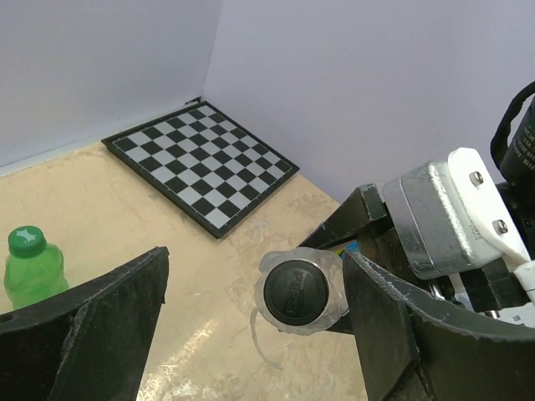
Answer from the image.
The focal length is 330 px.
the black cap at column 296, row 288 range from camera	14.8 cm
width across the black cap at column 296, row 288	2.9 cm
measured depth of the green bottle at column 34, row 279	35.2 cm
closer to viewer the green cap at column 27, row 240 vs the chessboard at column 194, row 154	the green cap
